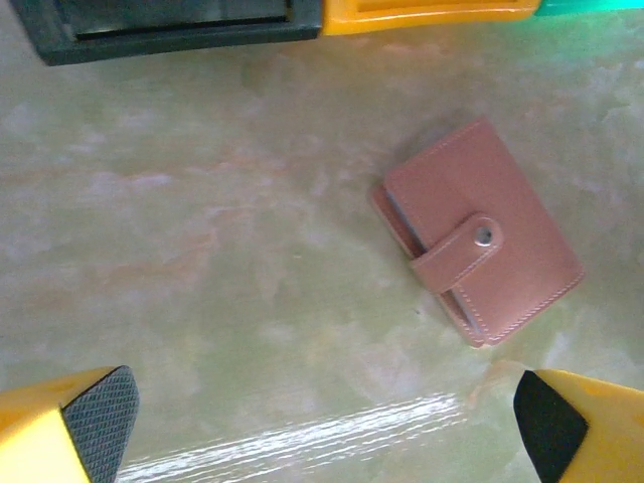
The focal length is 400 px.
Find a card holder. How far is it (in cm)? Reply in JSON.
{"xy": [486, 249], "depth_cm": 19.7}
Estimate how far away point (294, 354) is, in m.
0.197
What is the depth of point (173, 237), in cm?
19.0
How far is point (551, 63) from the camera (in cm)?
24.8
